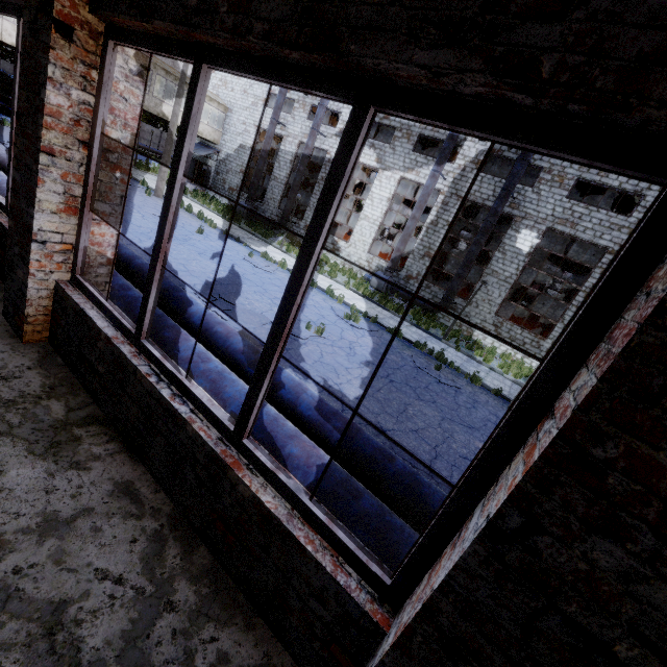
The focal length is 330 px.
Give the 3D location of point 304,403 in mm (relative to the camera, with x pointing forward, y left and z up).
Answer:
(4285, 368, -904)

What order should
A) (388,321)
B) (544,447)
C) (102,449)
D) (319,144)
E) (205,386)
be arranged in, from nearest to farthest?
(544,447)
(102,449)
(205,386)
(388,321)
(319,144)

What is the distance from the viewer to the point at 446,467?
6512mm

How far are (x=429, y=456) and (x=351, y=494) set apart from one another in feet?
13.1

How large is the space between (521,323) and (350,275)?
11054mm

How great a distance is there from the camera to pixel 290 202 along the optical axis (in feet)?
80.0

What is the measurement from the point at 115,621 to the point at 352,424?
280 centimetres

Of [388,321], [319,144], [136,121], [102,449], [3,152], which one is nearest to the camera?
[102,449]

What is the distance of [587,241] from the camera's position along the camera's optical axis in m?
16.5

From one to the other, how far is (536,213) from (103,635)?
2116cm

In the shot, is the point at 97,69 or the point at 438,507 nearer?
the point at 97,69

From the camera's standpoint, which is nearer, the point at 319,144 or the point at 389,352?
the point at 389,352

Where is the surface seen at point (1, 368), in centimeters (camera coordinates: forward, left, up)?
(293, 292, -31)

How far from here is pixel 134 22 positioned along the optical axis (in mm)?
2242

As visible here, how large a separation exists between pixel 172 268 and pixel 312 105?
20333mm

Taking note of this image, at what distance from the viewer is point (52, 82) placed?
2.56 m

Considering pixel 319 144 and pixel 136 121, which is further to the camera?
pixel 319 144

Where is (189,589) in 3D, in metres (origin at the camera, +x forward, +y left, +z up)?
(2.02, 0.87, -1.55)

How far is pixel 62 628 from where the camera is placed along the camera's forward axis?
1.66 m

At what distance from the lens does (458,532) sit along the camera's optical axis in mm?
1466

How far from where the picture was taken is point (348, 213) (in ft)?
141

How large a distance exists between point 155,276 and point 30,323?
179 centimetres

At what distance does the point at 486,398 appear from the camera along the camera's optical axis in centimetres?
1109
